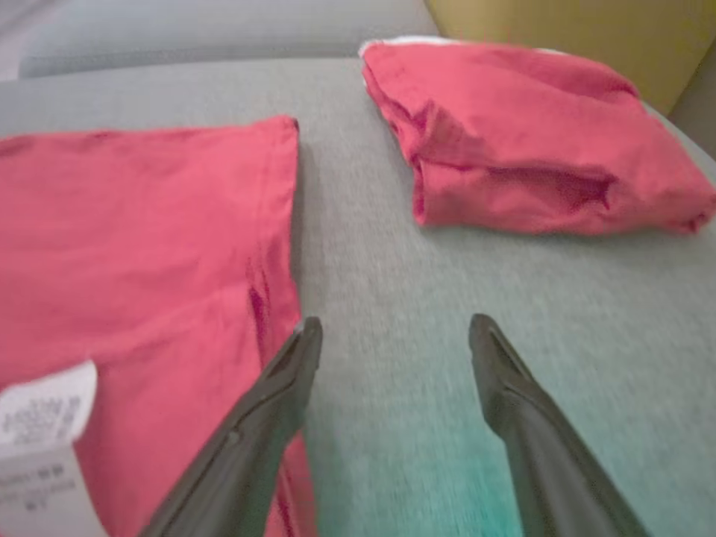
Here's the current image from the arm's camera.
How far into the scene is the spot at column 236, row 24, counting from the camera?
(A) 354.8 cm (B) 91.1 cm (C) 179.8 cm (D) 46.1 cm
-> (D)
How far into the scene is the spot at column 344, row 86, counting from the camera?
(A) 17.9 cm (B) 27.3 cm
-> (B)
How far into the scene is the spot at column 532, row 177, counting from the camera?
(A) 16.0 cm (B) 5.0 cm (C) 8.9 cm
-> (A)
